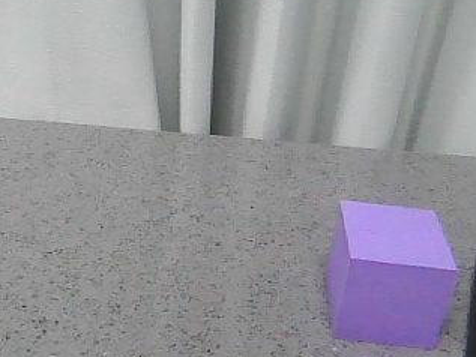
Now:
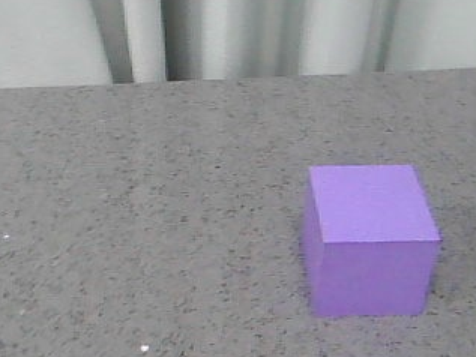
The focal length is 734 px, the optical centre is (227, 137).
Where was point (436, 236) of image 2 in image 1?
[455, 269]
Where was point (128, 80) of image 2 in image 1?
[175, 129]
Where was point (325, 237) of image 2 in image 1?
[352, 254]
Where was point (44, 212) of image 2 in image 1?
[91, 222]
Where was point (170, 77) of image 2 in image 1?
[213, 132]
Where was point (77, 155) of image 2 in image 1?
[125, 181]
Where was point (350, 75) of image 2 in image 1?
[379, 150]
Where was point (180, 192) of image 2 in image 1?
[217, 222]
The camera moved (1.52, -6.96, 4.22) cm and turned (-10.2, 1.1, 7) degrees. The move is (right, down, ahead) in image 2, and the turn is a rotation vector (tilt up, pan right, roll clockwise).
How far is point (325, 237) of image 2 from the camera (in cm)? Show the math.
In image 1: (352, 254)
Lens distortion: small
With the camera's turn undone = (352, 254) rotated by (10.2, -1.1, -7) degrees = (342, 108)
Shift in y = 108 − 237 = -129 px
Pixels from centre = 108 − 137 = -29 px
Depth = (focal length × move down − pixels from centre × move ahead) ÷ shift = (734 × (-6.96) − (-29) × 4.22) ÷ (-129) = (-5108.64 − (-122.38)) ÷ (-129) = -4986.26 ÷ (-129) = 38.7 cm
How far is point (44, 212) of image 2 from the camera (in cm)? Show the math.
In image 1: (91, 222)
Lens distortion: small
With the camera's turn undone = (91, 222) rotated by (10.2, -1.1, -7) degrees = (81, 108)
Shift in y = 108 − 212 = -104 px
Pixels from centre = 108 − 137 = -29 px
Depth = (focal length × move down − pixels from centre × move ahead) ÷ shift = (734 × (-6.96) − (-29) × 4.22) ÷ (-104) = (-5108.64 − (-122.38)) ÷ (-104) = -4986.26 ÷ (-104) = 47.9 cm
